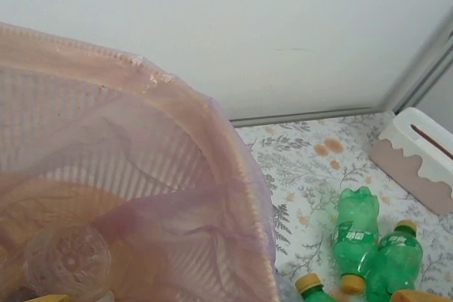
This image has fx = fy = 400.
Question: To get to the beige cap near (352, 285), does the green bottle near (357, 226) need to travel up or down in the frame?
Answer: down

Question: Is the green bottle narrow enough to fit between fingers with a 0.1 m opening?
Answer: yes

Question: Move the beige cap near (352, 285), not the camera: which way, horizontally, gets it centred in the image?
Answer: left

